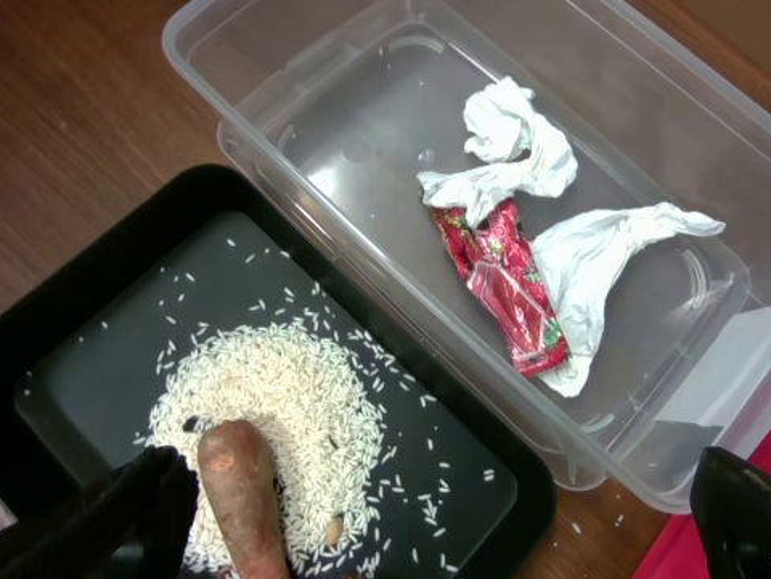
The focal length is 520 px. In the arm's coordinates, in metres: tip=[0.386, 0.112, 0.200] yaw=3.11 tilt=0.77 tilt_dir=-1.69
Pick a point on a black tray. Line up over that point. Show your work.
Black tray: at (48, 386)
Where the gripper would land: (409, 462)
Gap right in the picture ≈ -0.204 m
Gap up in the picture ≈ 0.037 m
Picture right, in the arm's axes = (cos(yaw), sin(yaw)) = (cos(3.11), sin(3.11)) = (-1.000, 0.032)
Picture up, in the arm's axes = (-sin(yaw), cos(yaw)) = (-0.032, -1.000)
Move = gap right × picture right + gap up × picture up = -0.204 × (-1.000, 0.032) + 0.037 × (-0.032, -1.000) = (0.203, -0.044) m
Goal = tip + move = (0.386, 0.112) + (0.203, -0.044) = (0.589, 0.068) m
Distance to move = √(0.203² + (-0.044)²) = 0.208 m
Lined up before the move (within 0.02 m)? 0.208 ≥ 0.02, so no
